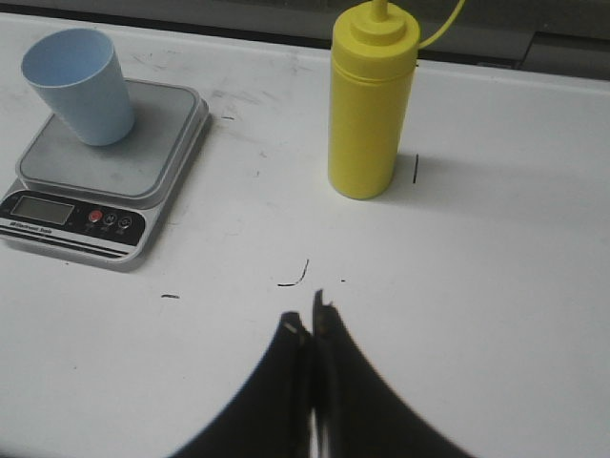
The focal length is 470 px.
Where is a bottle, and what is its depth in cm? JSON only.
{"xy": [376, 35], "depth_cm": 31.0}
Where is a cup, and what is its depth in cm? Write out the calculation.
Pixel: (72, 69)
Edge pixels: (53, 112), (116, 58)
Size in the image = √((116 - 53)² + (112 - 58)²) = 83 px
True size ≈ 7.1 cm
Distance from the camera = focal length · true size / size in the image = 470 · 7.1 / 83 = 40.2 cm
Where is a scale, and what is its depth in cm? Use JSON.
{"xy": [86, 204], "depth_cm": 42.5}
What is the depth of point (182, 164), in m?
0.45
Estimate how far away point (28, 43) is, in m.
0.60
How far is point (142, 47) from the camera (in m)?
0.58
